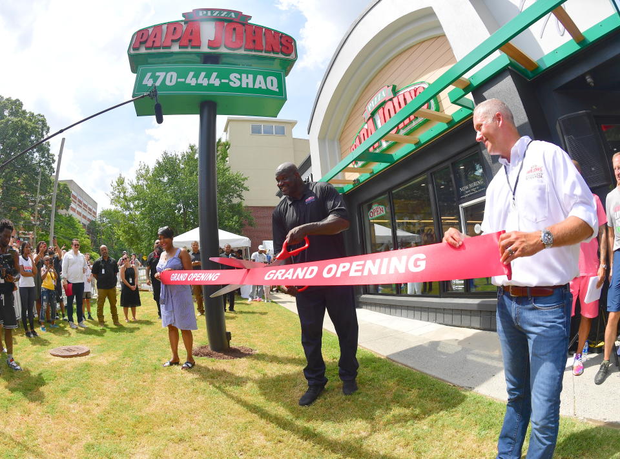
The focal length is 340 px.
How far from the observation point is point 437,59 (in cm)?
680

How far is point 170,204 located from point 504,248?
26.3 meters

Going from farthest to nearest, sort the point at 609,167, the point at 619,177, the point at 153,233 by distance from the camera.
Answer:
the point at 153,233, the point at 609,167, the point at 619,177

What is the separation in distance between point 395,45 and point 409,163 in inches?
111

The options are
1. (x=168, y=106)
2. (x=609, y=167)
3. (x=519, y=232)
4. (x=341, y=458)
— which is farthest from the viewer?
(x=168, y=106)

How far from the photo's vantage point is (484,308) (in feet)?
18.7

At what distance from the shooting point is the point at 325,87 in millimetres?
10438

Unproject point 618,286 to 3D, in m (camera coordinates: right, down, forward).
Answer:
(2.85, 0.53, 3.18)

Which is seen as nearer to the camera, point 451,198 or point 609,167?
point 609,167

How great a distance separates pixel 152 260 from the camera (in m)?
9.40

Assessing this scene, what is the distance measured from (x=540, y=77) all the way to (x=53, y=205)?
25.6 m

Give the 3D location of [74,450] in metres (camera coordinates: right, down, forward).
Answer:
(-1.85, 1.74, 2.71)

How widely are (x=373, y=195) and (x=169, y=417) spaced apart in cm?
714

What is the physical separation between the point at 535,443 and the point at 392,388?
1.97 metres

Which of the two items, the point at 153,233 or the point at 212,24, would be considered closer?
the point at 212,24

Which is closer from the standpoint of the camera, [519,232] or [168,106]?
[519,232]

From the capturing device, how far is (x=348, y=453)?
96.8 inches

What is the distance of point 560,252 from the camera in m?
1.66

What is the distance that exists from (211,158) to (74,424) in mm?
3909

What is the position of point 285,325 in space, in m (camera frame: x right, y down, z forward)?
(-0.54, 2.15, 7.73)

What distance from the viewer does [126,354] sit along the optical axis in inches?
217

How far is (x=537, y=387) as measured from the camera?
5.51 ft

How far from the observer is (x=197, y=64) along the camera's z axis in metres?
5.79
